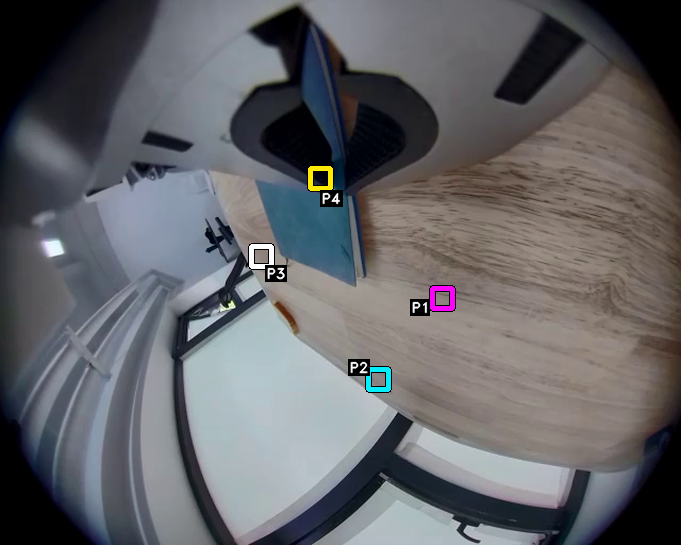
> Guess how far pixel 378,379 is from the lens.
11.1 in.
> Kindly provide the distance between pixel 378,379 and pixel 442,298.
10.4 in.
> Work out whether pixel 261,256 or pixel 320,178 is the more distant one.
Pixel 261,256.
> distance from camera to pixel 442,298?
4.1 in.
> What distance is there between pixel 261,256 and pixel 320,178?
12.9 in.
